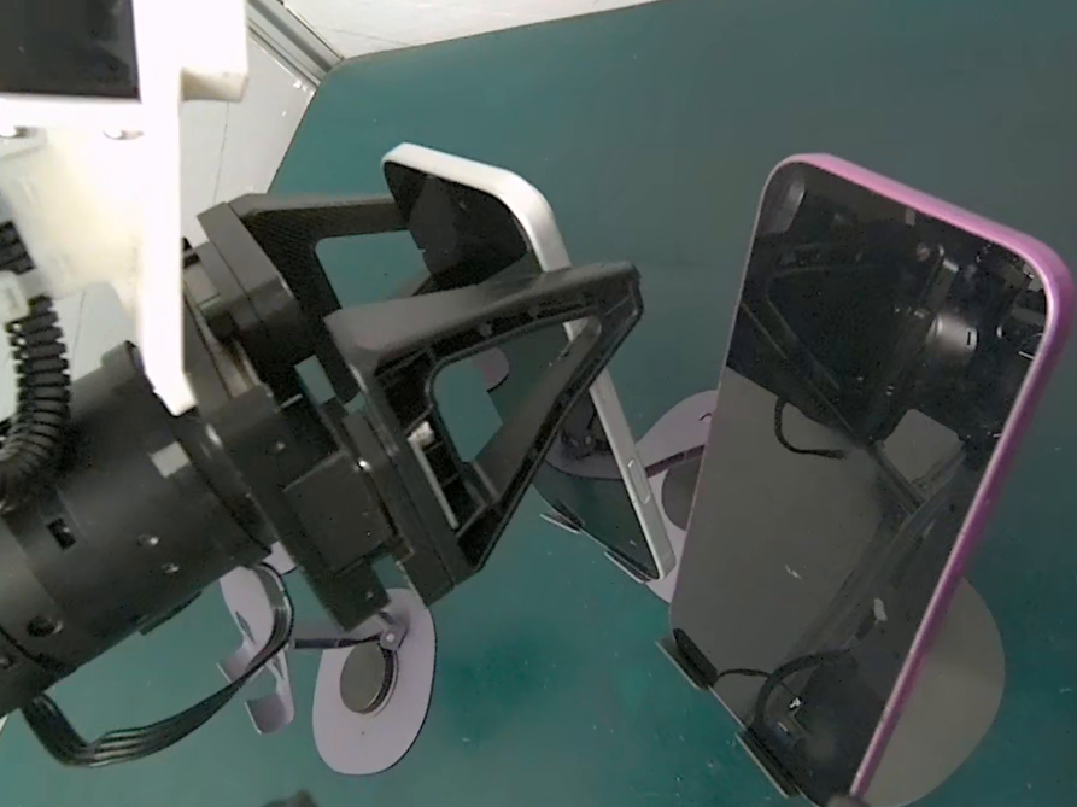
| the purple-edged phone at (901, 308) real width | 7 cm |
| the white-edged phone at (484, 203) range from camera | 20 cm |
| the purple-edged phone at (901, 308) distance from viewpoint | 16 cm |
